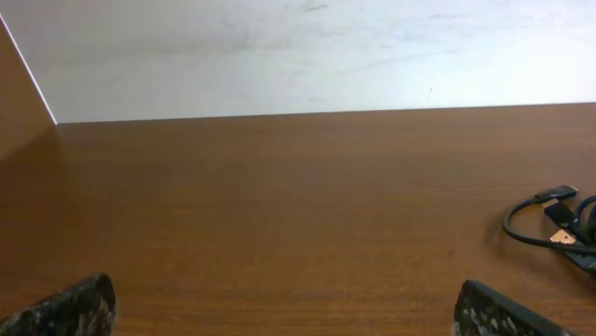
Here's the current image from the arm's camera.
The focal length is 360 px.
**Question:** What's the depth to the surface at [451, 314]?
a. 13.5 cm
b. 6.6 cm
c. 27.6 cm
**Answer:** c.

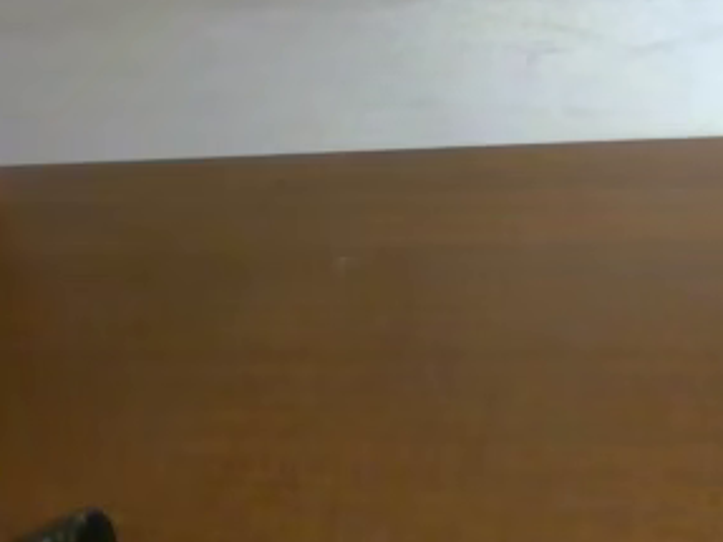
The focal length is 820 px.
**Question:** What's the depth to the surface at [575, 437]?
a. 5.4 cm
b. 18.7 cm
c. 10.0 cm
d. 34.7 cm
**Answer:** d.

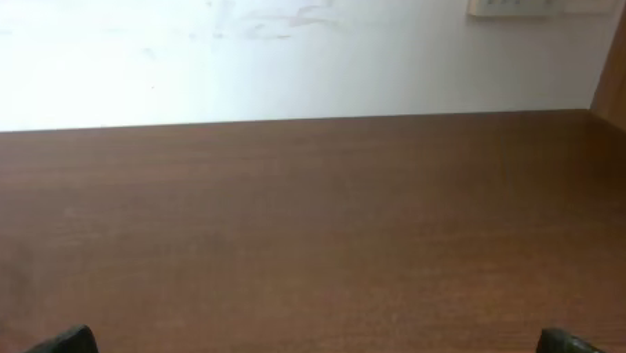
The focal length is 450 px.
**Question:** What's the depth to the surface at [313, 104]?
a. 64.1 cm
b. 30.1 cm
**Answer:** a.

